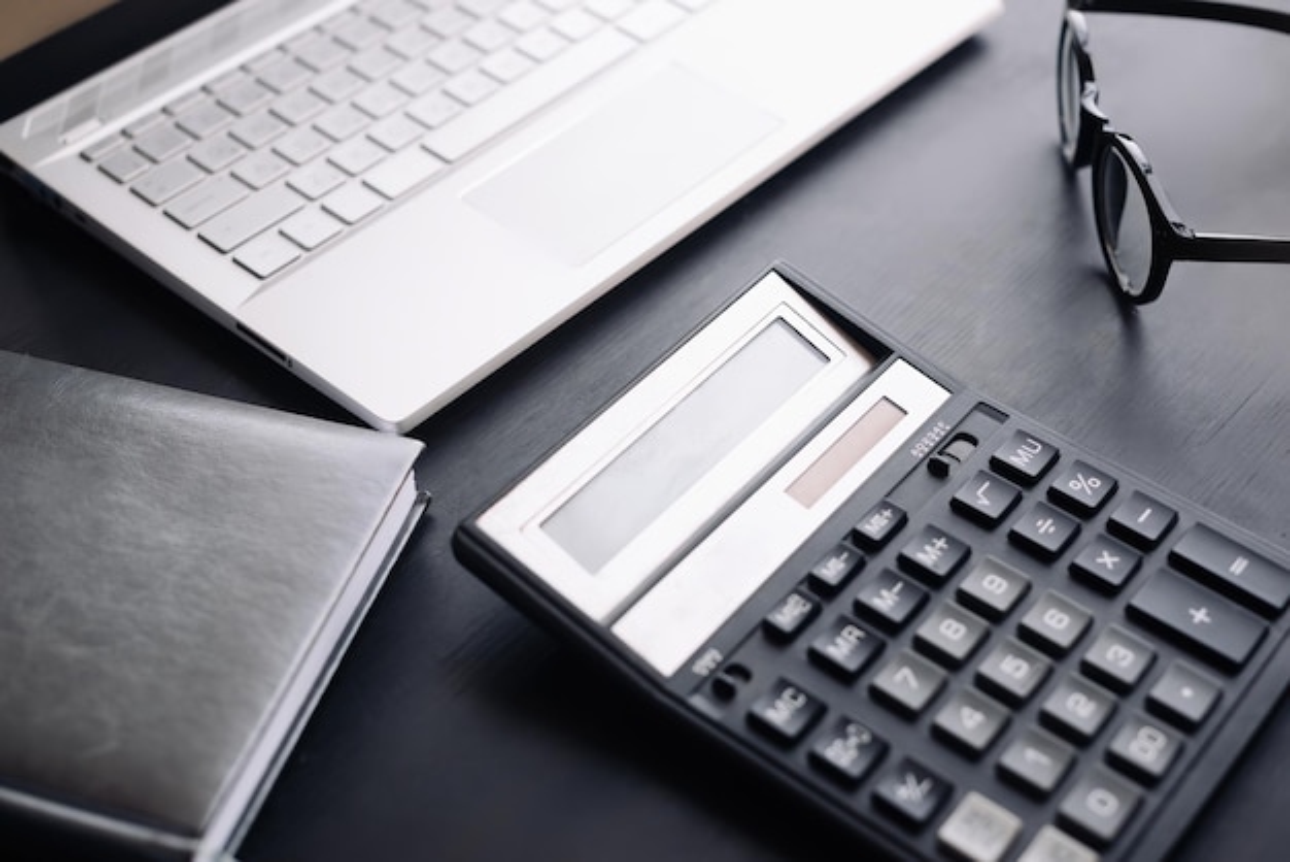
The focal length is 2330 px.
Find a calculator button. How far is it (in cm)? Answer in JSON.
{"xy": [1200, 619], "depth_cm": 43.9}
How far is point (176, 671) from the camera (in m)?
0.433
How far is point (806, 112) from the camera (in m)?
0.550
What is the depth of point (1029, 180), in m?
0.548
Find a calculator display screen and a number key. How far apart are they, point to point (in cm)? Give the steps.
Calculator display screen: at (683, 444), depth ~ 47.0 cm
Number key: at (1117, 658), depth ~ 43.3 cm
Offset across the image ~ 8.9 cm
Depth offset = 47.0 - 43.3 = 3.7 cm
Straight-line distance = sqrt(offset across the image**2 + depth offset**2) = sqrt(8.9**2 + 3.7**2) = 9.6 cm
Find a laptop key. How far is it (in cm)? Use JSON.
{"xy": [250, 217], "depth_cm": 52.5}
